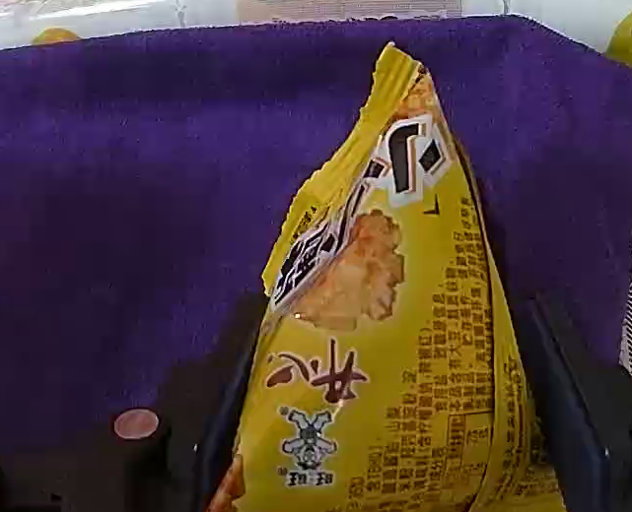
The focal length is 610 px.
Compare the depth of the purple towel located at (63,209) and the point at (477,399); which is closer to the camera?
The nearer one is the point at (477,399).

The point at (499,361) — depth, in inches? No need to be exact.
I'd estimate 4 in.

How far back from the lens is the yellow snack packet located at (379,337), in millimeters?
86 mm.

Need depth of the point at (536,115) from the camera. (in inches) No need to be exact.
Estimated at 7 in.

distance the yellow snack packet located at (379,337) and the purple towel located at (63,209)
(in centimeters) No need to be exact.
roughly 17 cm

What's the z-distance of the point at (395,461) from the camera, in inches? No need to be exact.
Maybe 3 in.

